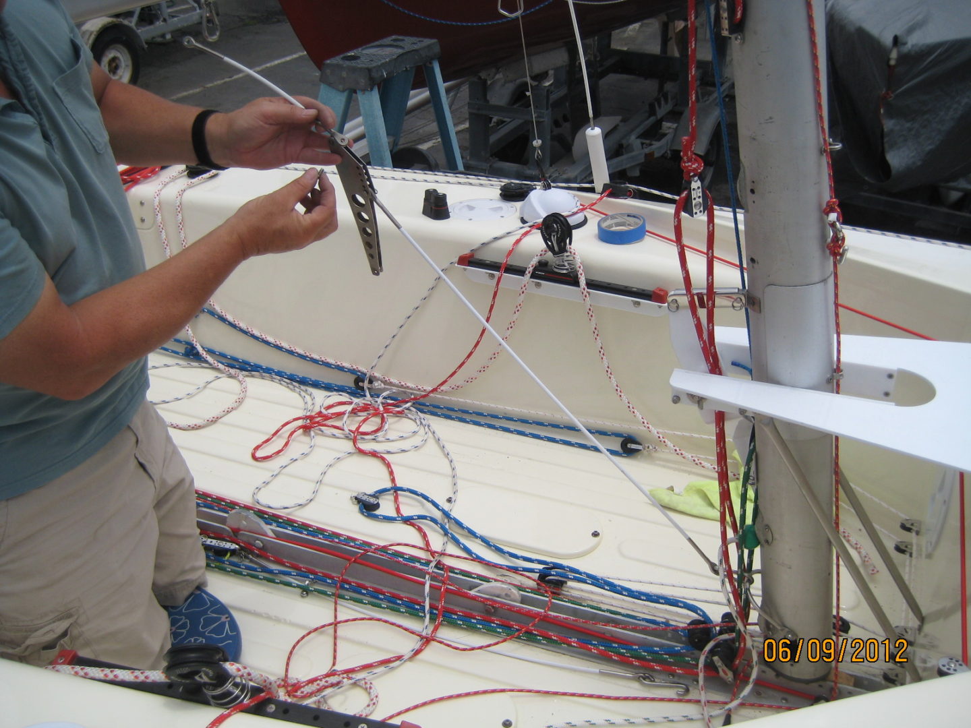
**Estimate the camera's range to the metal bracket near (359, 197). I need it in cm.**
About 191 centimetres.

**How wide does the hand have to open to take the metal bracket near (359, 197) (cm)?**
Around 5 centimetres across.

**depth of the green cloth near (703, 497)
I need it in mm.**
2224 millimetres.

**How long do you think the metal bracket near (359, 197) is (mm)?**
Estimated 230 millimetres.

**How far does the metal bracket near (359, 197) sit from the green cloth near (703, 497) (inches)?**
Estimated: 34 inches.

